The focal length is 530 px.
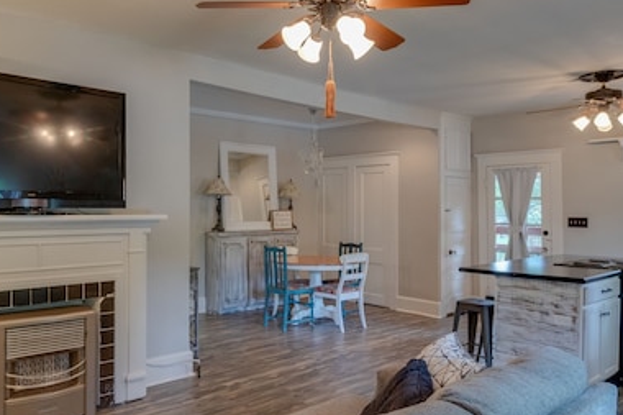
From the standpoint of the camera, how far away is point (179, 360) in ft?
13.3

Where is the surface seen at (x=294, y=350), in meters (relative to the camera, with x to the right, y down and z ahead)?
(-0.18, 1.36, 5.06)

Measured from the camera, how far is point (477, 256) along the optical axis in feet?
23.8

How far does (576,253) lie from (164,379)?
16.1 ft

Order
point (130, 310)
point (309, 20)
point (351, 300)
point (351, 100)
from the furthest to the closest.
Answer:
point (351, 300) > point (351, 100) > point (130, 310) > point (309, 20)

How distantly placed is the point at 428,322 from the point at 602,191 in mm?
2445

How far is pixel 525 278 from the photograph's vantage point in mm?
4072

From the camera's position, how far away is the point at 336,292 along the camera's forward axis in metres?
5.96

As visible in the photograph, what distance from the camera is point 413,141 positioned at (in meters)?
7.06

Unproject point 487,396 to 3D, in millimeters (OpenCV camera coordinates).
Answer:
(490, 532, 1544)

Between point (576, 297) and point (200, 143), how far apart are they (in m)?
4.50

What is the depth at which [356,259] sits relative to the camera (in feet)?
19.8

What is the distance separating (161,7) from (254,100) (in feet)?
9.54

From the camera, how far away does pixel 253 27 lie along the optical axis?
3.50 m

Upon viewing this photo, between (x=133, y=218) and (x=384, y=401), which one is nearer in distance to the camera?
(x=384, y=401)

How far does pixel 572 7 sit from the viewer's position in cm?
335

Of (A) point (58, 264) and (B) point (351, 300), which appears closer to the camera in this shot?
(A) point (58, 264)

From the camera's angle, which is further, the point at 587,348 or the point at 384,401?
the point at 587,348

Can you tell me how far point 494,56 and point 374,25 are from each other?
2.17 meters

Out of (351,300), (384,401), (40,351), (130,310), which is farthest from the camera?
(351,300)

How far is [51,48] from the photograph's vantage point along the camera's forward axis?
11.0ft

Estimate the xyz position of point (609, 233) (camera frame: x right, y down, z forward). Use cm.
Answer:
(330, 30, 626)

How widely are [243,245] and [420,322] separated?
2374mm
